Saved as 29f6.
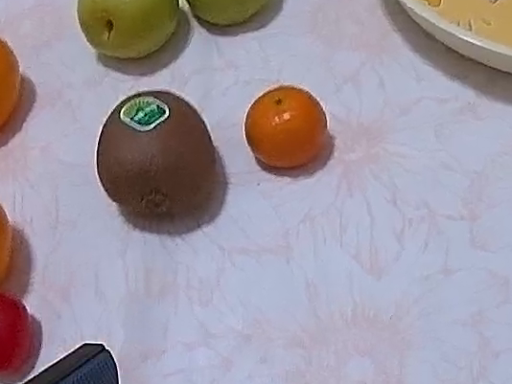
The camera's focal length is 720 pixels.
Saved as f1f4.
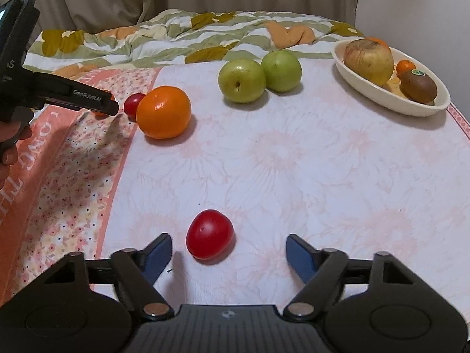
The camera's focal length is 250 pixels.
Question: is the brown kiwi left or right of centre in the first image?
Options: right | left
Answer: left

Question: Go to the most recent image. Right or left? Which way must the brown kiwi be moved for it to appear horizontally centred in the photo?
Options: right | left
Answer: left

